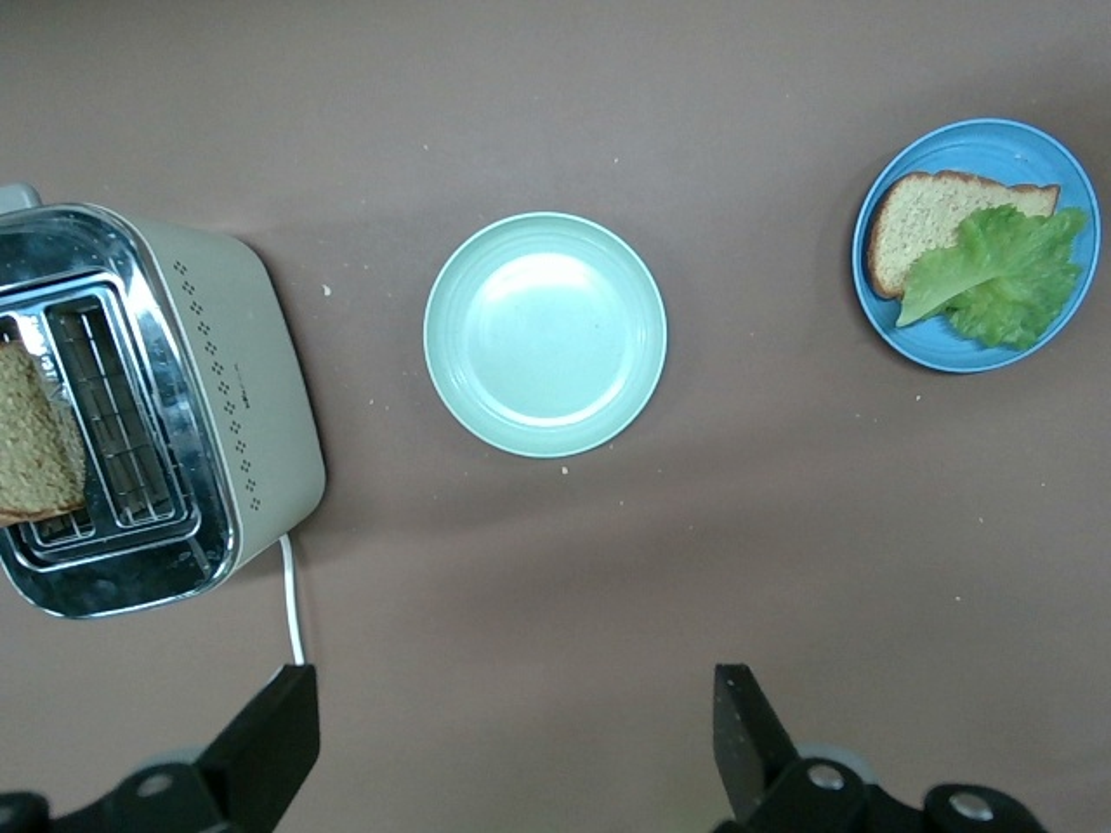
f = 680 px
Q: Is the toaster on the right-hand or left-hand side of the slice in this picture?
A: left
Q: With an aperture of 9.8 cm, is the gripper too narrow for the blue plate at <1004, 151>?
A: yes
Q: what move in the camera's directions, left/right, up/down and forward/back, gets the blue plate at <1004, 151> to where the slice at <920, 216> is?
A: left: 7.1 cm, down: 5.4 cm, back: 0.4 cm
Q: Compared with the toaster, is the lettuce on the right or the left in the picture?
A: right
